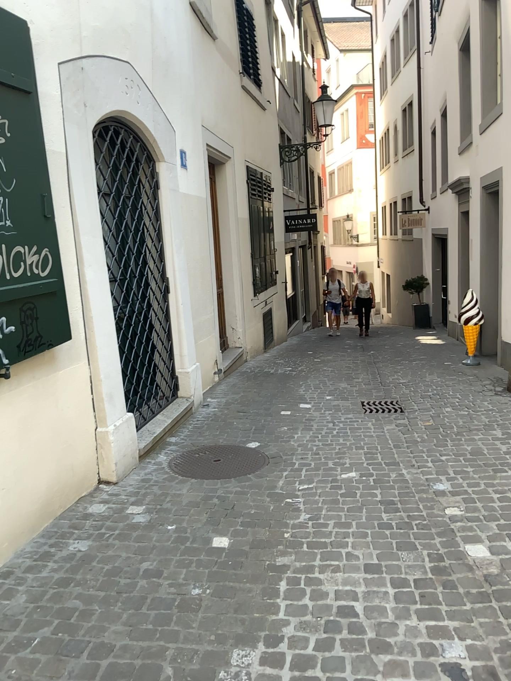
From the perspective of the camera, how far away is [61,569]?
104 inches

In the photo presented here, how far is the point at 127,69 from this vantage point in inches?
160

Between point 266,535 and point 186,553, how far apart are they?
426 millimetres

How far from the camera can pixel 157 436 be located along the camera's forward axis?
455 centimetres

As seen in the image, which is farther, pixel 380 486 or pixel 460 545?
pixel 380 486

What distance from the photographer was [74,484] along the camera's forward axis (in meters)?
3.37

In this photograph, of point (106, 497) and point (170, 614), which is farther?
point (106, 497)

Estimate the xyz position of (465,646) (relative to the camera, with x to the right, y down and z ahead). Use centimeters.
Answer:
(75, 111, 204)

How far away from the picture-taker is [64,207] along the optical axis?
3264mm

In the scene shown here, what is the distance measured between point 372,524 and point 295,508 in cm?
47

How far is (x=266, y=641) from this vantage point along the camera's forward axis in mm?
2115

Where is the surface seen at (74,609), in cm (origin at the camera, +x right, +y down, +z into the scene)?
(-75, 112, 235)

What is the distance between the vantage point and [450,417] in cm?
463

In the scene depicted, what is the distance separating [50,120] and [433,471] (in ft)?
10.1

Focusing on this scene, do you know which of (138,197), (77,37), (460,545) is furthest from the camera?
(138,197)

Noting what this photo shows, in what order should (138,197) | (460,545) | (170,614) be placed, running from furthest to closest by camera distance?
(138,197) → (460,545) → (170,614)

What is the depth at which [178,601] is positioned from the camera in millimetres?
2379

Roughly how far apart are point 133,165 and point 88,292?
4.79ft

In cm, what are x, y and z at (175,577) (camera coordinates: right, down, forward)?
(-36, 107, 256)

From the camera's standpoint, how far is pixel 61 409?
3246mm

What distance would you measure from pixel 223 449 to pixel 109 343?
3.97 feet

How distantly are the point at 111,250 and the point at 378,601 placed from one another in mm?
2861
